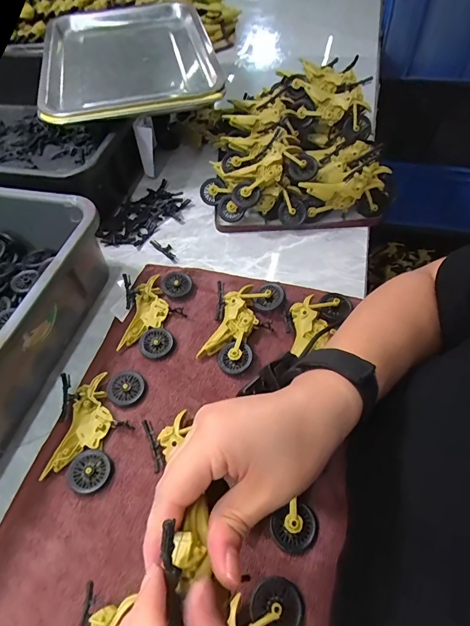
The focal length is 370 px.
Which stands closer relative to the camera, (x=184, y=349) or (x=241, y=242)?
(x=184, y=349)

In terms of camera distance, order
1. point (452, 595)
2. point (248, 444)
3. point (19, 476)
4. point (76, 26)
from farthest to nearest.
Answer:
point (76, 26) → point (19, 476) → point (452, 595) → point (248, 444)

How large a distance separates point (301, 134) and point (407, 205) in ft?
3.03

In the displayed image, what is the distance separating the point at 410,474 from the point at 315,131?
0.50 metres

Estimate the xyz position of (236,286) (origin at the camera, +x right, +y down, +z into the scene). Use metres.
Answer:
(0.002, -0.032, 0.462)

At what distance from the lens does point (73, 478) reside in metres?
0.33

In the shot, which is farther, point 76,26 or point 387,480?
point 76,26

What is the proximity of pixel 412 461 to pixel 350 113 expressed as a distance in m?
0.47

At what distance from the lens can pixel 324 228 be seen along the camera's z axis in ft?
1.71

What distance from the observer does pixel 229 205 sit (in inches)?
20.06

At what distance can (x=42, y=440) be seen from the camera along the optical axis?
36.9cm

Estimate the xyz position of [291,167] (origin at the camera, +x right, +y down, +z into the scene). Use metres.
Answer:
(0.076, -0.194, 0.499)

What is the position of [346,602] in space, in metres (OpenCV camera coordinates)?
(0.076, 0.197, 0.248)

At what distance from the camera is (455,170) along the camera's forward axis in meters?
1.14

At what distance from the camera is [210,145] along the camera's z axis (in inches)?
25.22

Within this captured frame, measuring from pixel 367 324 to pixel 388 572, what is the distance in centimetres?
17.5

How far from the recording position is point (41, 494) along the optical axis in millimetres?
332

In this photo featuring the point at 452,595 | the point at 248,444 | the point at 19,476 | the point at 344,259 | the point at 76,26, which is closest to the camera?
the point at 248,444

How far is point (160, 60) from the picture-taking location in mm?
612

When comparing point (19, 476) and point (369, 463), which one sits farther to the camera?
point (19, 476)

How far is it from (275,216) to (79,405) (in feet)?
1.13

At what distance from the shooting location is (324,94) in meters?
0.54

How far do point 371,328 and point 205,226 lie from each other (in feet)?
1.08
